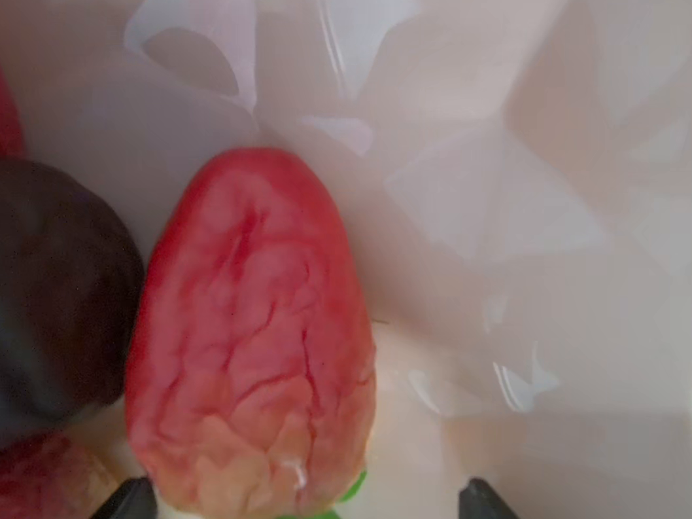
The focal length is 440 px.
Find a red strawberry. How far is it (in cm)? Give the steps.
Pixel: (249, 340)
Edge pixels: (134, 335), (372, 335)
Size in the image = 372 - 134 = 238 px
True size ~ 4.8 cm
Depth = focal length * true size / size in the image = 440 * 4.8 / 238 = 8.9 cm
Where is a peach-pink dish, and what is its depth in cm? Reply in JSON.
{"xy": [583, 203], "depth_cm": 7.7}
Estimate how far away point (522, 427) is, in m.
0.095
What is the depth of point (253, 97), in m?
0.102
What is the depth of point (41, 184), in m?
0.087
